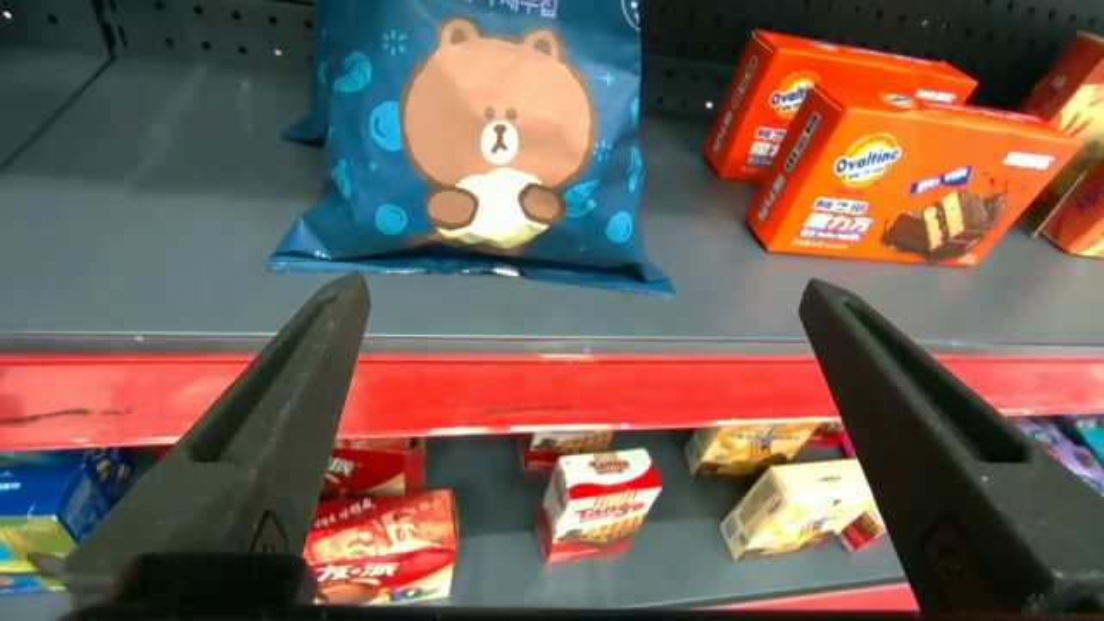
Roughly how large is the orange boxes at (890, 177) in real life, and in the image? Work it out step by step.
Actual span ≈ 18.0 cm
Opposite edges: (772, 165), (1037, 194)
Span in pixels = √((1037 - 772)² + (194 - 165)²) = 267 px
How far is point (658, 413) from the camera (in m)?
0.31
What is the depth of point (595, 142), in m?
0.27
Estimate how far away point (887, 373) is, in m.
0.09
